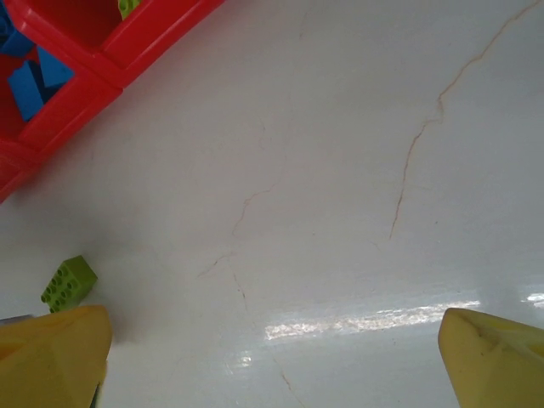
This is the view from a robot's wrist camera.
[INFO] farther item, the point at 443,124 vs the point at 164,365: The point at 164,365.
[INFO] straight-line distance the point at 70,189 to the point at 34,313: 7.2 in.
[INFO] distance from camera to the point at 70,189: 12.8 in.
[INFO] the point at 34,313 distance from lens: 15.6 in.
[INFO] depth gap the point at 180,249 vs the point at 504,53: 4.5 in.
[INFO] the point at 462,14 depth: 6.7 in.
